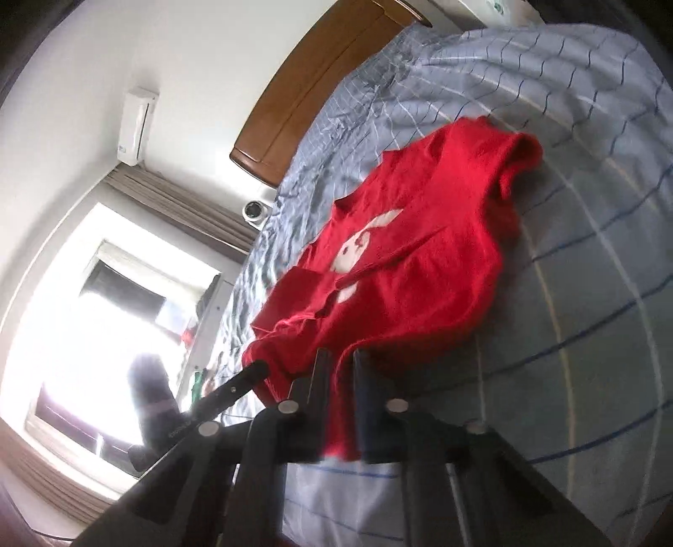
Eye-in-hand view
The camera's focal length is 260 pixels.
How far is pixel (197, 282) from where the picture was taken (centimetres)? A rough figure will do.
Depth: 250cm.
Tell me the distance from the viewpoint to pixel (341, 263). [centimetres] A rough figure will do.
Maybe 32cm.
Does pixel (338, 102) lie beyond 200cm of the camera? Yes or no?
no
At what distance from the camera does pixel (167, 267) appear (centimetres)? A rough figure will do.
Around 236cm.
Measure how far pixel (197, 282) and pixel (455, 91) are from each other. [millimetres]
About 2814mm, straight-line.
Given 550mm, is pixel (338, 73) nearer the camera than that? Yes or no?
no
